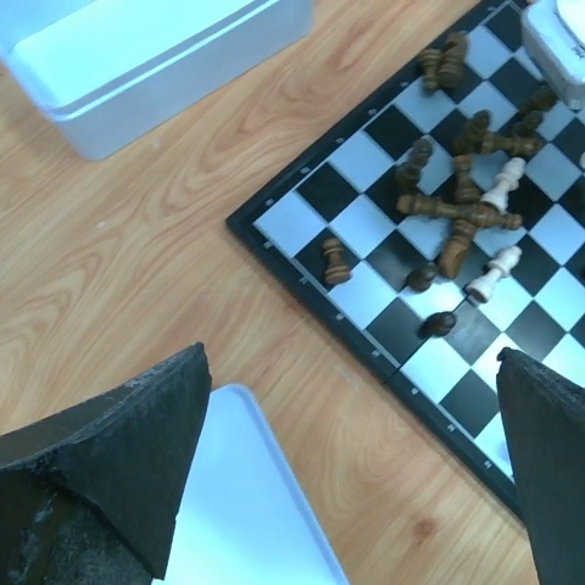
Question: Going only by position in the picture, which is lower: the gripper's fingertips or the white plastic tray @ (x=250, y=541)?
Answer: the white plastic tray @ (x=250, y=541)

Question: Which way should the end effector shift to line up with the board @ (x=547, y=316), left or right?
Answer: right

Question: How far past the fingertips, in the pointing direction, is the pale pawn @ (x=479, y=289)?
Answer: 12.9 centimetres

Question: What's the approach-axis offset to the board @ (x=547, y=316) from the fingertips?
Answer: 12.8 centimetres

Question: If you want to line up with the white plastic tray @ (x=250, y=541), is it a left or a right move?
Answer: left

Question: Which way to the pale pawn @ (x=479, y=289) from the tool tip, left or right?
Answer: right

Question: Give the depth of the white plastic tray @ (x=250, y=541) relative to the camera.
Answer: 31.0 centimetres

